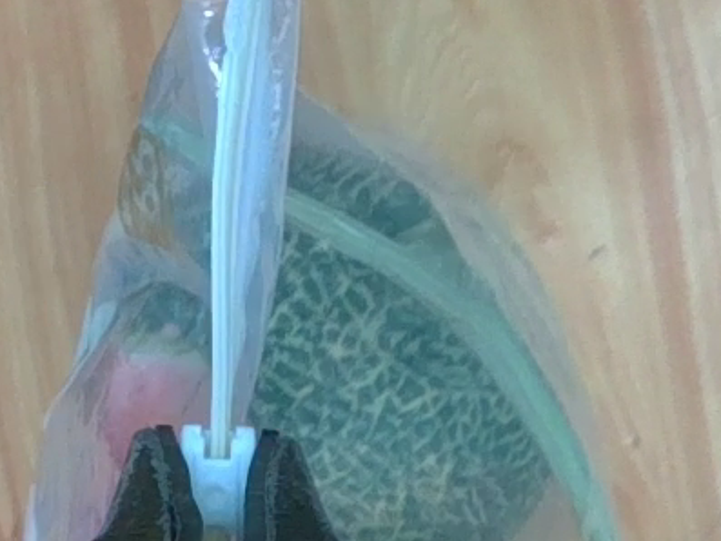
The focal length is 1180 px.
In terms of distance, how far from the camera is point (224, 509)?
0.120 metres

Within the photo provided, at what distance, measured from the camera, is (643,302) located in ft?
1.200

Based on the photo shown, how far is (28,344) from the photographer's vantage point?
403 millimetres

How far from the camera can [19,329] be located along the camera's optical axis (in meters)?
0.404

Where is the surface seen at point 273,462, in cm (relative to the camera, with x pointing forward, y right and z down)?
(13.1, -1.0, 2.1)

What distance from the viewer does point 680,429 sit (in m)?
0.361

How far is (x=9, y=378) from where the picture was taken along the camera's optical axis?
40.3 cm

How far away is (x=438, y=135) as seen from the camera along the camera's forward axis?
1.246 ft

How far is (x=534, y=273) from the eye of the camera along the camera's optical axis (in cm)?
37.2

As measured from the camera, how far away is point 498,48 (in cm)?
37.8

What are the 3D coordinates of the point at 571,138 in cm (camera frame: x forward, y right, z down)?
(37.2, 6.3, -4.0)

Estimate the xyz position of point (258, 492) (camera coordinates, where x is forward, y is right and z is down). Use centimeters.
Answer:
(12.1, -1.1, 2.3)
